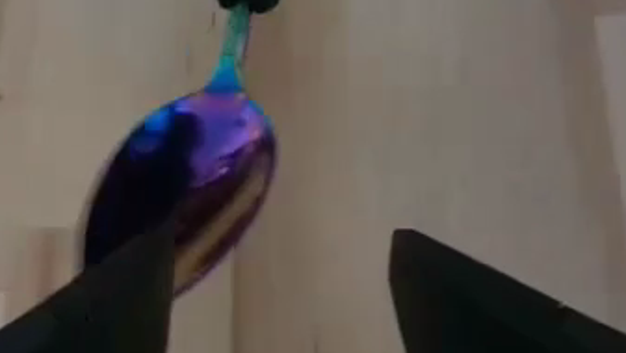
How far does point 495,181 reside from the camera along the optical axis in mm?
225

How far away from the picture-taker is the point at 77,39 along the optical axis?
9.85 inches

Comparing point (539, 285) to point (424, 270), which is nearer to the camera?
point (424, 270)

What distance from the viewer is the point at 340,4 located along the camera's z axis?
0.246 m

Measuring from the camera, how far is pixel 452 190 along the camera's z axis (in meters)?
0.225

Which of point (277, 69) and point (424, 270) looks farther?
point (277, 69)

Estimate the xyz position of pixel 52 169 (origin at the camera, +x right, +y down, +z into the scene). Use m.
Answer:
(-0.107, -0.003, 0.235)

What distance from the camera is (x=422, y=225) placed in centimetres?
22.2

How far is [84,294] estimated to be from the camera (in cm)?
7.4

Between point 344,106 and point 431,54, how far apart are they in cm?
3.9

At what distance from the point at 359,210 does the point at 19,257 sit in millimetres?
134

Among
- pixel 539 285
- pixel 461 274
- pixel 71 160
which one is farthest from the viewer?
pixel 71 160

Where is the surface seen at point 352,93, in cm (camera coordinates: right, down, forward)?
(1.4, -3.2, 23.6)

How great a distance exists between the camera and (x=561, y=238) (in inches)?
8.60

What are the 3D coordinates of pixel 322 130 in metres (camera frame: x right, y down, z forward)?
(0.003, -0.018, 0.233)

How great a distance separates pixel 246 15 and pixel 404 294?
0.313 feet

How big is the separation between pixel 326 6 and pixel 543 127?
0.095m

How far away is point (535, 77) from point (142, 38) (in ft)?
0.515

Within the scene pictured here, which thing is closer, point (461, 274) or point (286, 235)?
point (461, 274)

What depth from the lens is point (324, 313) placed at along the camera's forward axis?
0.216 m

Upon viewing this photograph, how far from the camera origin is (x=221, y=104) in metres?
0.145

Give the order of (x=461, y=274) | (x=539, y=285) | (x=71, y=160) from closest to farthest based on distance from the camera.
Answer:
(x=461, y=274) < (x=539, y=285) < (x=71, y=160)

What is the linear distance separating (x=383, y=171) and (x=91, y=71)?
0.128m
